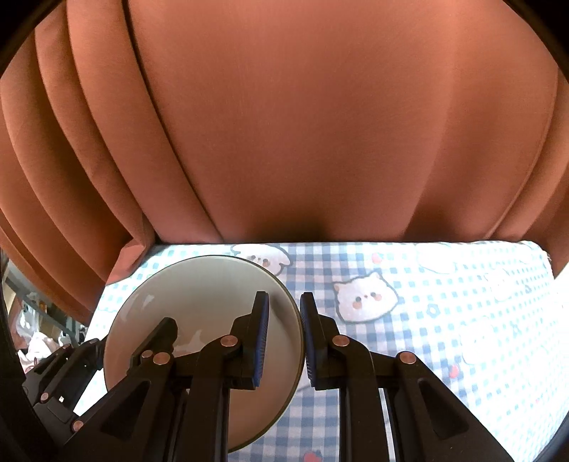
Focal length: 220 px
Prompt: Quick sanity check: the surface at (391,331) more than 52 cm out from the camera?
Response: No.

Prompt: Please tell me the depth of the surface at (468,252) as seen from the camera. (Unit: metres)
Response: 0.335 m.

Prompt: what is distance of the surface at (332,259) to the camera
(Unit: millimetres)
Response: 366 mm.

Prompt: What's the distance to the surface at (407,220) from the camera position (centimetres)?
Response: 34.4 cm.

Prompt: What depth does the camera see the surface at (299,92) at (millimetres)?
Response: 195 mm.

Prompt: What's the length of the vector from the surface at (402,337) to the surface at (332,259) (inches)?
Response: 6.9 in.

